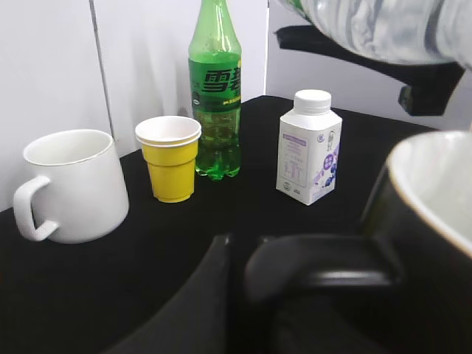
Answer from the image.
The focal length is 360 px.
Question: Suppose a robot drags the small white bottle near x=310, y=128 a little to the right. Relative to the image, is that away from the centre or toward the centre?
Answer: away from the centre

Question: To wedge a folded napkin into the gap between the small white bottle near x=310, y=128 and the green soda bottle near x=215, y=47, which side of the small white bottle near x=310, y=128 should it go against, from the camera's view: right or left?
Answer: left

